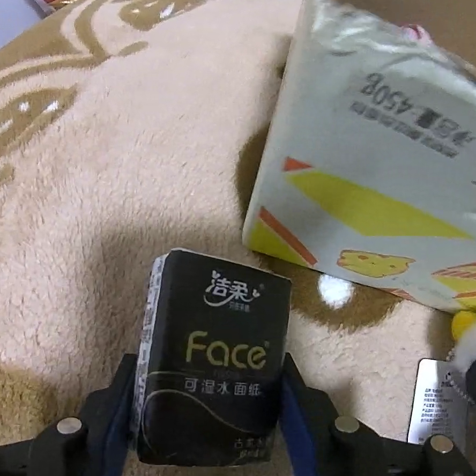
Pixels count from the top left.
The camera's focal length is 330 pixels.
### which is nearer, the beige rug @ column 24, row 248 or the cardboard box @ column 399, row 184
The cardboard box.

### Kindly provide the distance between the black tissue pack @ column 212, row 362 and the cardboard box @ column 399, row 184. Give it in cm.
6.8 centimeters.

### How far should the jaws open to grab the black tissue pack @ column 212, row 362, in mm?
45 millimeters.

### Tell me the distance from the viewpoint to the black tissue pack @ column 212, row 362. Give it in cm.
9.2 centimeters.

